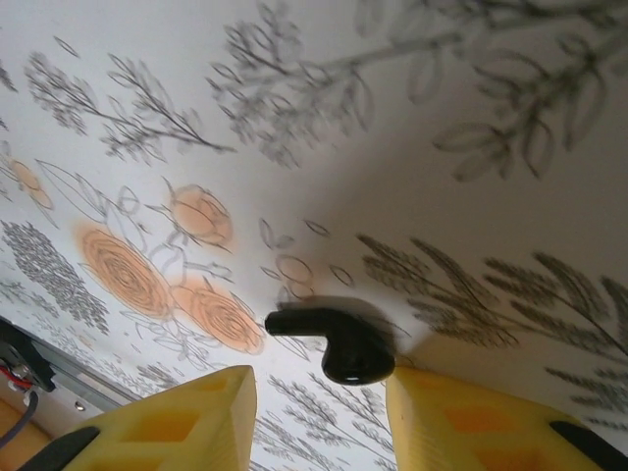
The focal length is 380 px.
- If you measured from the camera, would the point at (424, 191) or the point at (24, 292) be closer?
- the point at (424, 191)
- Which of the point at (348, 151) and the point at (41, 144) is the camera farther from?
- the point at (41, 144)
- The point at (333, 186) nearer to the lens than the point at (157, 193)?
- yes
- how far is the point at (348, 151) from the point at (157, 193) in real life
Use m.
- about 0.054 m
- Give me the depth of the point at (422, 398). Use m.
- about 0.072 m
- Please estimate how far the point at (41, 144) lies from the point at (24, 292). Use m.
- about 0.139 m
